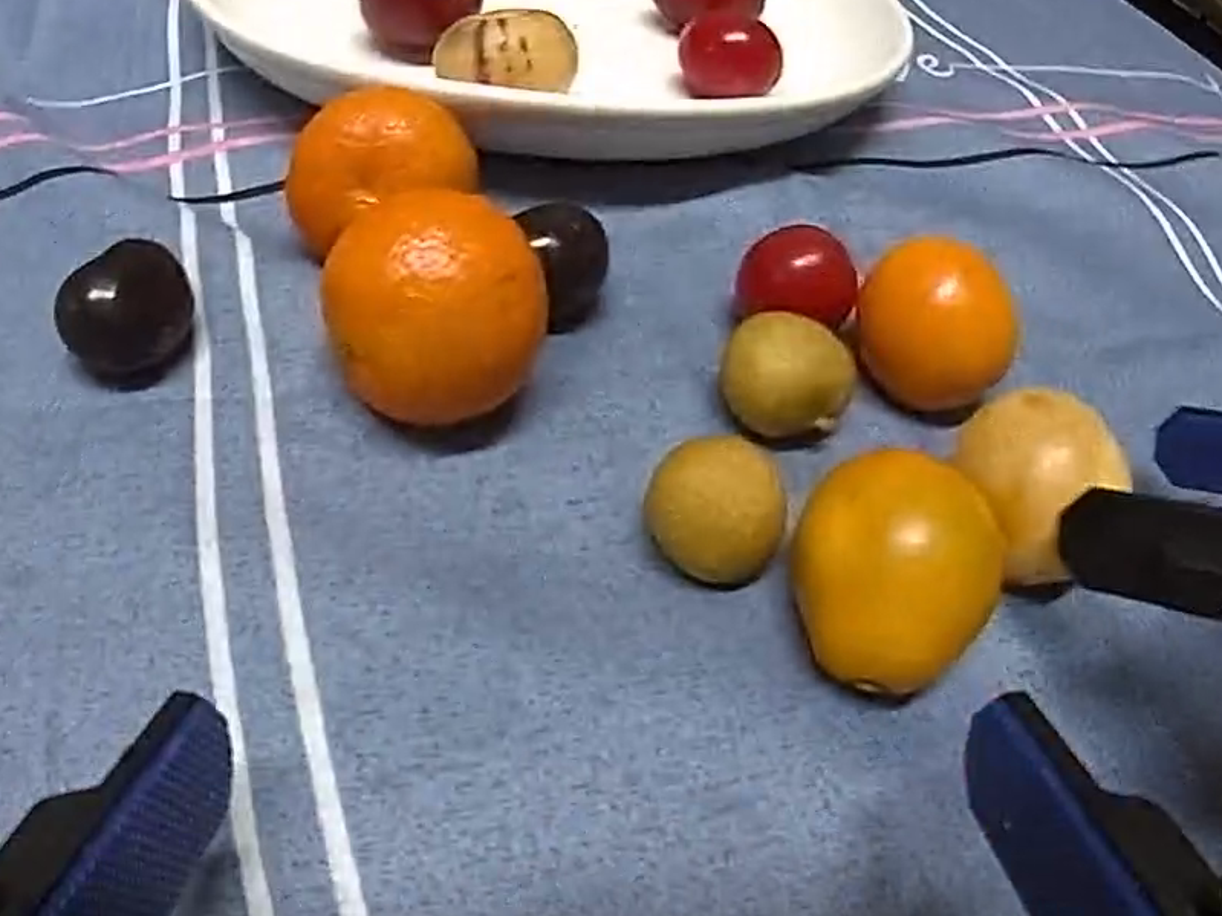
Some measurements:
Operator: If I put my fingers on the right side of the orange-yellow fruit near (429, 288), from the camera's view, are they between the orange-yellow fruit near (429, 288) and the small tan fruit near (718, 508)?
Robot: yes
Operator: Seen from the camera, does reaching the small tan fruit near (718, 508) from its left put the hand between the orange-yellow fruit near (429, 288) and the small tan fruit near (718, 508)?
Robot: yes
